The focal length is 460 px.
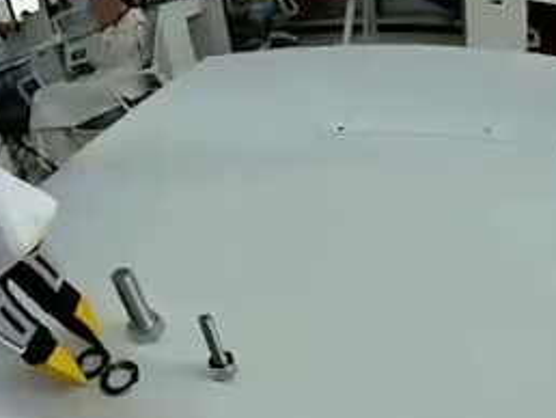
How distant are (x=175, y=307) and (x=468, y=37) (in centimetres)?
285.3

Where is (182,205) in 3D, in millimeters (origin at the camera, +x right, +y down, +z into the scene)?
(-118, -6, 558)

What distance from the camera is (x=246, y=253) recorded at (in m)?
0.454

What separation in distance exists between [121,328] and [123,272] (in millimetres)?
74

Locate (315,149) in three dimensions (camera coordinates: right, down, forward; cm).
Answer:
(5.3, -8.4, 63.6)

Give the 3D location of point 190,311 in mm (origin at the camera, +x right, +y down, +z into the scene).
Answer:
(-77, 90, 393)

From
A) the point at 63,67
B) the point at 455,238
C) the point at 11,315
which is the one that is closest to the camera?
the point at 11,315

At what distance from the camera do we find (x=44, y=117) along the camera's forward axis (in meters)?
2.398

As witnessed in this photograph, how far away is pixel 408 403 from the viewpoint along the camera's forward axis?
11.10 inches

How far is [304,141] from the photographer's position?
2.191ft

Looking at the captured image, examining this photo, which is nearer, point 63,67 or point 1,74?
point 1,74

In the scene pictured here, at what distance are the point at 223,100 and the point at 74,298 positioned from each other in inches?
25.09

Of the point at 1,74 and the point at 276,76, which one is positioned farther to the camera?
the point at 1,74

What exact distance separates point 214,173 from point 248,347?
324 mm

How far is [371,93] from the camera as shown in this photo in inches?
31.79

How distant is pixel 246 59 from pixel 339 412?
1.065 meters

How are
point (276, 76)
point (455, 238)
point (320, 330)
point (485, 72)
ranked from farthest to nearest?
point (276, 76), point (485, 72), point (455, 238), point (320, 330)

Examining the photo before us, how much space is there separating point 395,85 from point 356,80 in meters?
0.083

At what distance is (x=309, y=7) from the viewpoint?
5.105 metres

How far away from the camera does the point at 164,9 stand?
351.7 centimetres

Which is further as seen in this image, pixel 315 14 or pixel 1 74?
pixel 315 14

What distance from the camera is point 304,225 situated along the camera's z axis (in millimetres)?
481

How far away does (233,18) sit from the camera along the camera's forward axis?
13.739 feet
